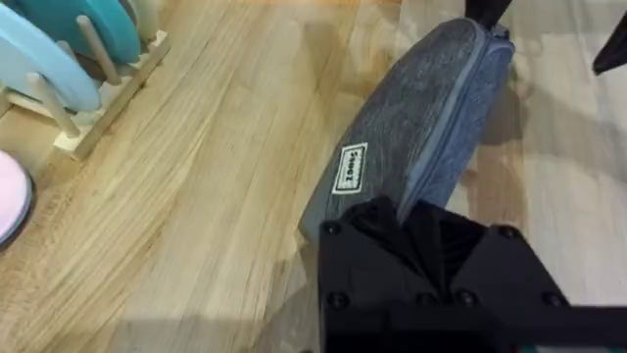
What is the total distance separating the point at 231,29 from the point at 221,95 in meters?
0.08

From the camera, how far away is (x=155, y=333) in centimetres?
21.1

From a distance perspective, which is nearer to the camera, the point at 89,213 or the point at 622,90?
the point at 89,213

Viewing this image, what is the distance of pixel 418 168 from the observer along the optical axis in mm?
195

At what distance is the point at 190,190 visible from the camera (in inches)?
10.04

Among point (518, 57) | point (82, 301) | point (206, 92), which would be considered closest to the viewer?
point (82, 301)

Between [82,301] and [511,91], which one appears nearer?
[82,301]

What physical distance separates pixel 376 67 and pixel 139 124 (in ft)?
0.71

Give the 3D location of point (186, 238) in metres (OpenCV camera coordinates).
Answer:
(-0.083, 0.039, 0.240)

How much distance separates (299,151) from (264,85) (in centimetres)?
7.1

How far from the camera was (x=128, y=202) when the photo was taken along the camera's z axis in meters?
0.24

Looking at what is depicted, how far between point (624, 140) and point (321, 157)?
322 millimetres

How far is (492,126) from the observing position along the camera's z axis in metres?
0.34

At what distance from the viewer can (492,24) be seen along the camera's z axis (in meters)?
0.29

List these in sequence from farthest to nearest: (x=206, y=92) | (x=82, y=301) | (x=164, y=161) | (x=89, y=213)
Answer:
(x=206, y=92), (x=164, y=161), (x=89, y=213), (x=82, y=301)

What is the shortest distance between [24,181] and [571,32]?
57.1 cm

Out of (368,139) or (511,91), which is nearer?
(368,139)

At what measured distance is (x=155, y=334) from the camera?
0.21 m

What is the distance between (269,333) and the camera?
223 millimetres

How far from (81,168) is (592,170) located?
0.43 m

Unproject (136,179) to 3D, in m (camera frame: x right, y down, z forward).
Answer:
(-0.123, 0.000, 0.251)

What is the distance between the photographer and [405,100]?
0.22m

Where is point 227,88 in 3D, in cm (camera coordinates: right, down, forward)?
(-7.0, -7.7, 30.1)
